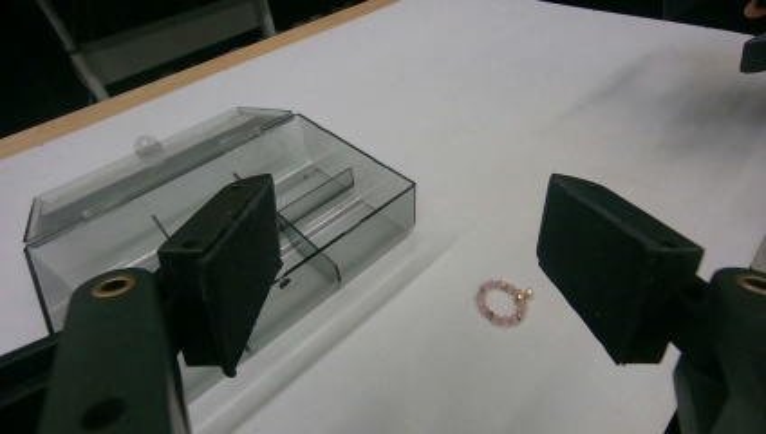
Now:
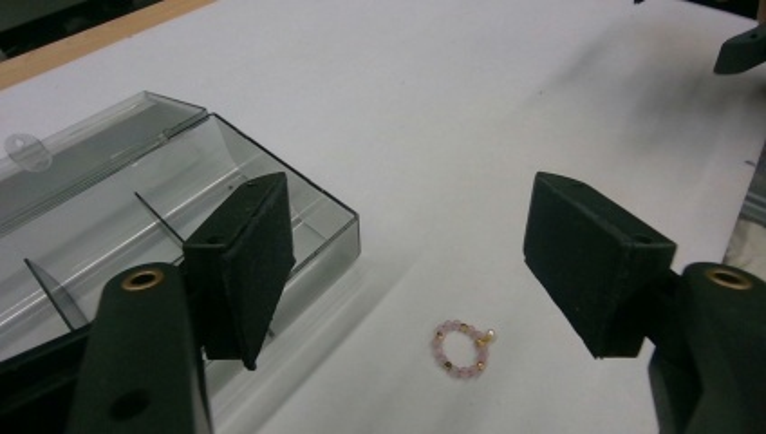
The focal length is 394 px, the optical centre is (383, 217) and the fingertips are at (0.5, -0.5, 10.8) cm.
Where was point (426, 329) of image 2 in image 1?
[472, 286]
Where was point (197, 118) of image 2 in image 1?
[284, 117]
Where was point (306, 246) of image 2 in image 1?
[357, 218]
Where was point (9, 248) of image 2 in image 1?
[141, 207]
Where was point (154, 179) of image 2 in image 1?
[250, 163]
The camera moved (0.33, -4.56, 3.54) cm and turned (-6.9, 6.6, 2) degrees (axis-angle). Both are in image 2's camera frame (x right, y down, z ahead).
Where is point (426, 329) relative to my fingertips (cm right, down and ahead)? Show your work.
Same point in image 1: (472, 286)
Lens distortion: small
With the camera's turn undone = (472, 286) rotated by (6.9, -6.6, -2) degrees = (426, 235)
Parallax in y = 235 − 329 = -94 px
Pixels from centre = 235 − 217 = 18 px
Depth = (focal length × move down − pixels from centre × move ahead) ÷ parallax = (394 × (-4.56) − 18 × 3.54) ÷ (-94) = (-1796.64 − 63.72) ÷ (-94) = -1860.36 ÷ (-94) = 19.8 cm
Right of the camera = (x − centre x) × depth ÷ focal length = (426 − 383) × 19.8 ÷ 394 = 2.2 cm
Down from the camera = (y − centre y) × depth ÷ focal length = (329 − 217) × 19.8 ÷ 394 = 5.6 cm
From the fingertips = (right, down, depth) − fingertips = (2.2, 5.6, 19.8) − (0.5, -0.5, 10.8) = (1.7, 6.1, 9.0) cm
Between the fingers? no
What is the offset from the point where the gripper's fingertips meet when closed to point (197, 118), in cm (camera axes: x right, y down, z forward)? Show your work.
Same point in image 1: (284, 117)
Lens distortion: small
With the camera's turn undone = (284, 117) rotated by (6.9, -6.6, -2) degrees = (224, 64)
Parallax in y = 64 − 118 = -54 px
Pixels from centre = 64 − 217 = -153 px
Depth = (focal length × move down − pixels from centre × move ahead) ÷ parallax = (394 × (-4.56) − (-153) × 3.54) ÷ (-54) = (-1796.64 − (-541.62)) ÷ (-54) = -1255.02 ÷ (-54) = 23.2 cm
Right of the camera = (x − centre x) × depth ÷ focal length = (197 − 383) × 23.2 ÷ 394 = -11.0 cm
Down from the camera = (y − centre y) × depth ÷ focal length = (118 − 217) × 23.2 ÷ 394 = -5.8 cm
From the fingertips = (right, down, depth) − fingertips = (-11.0, -5.8, 23.2) − (0.5, -0.5, 10.8) = (-11.5, -5.3, 12.4) cm
Between the fingers? no
